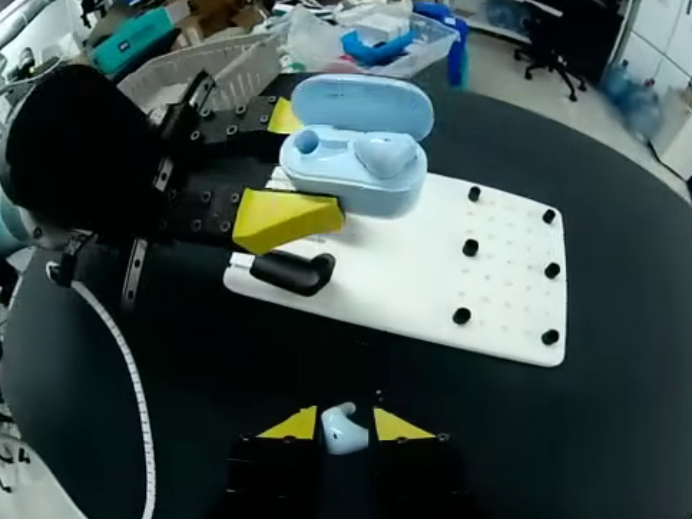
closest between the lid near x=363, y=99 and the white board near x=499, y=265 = lid
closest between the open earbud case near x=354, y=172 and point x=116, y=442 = open earbud case near x=354, y=172
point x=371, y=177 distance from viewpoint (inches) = 3.6
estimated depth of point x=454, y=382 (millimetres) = 203
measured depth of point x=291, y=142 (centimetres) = 9.8
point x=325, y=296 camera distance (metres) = 0.235
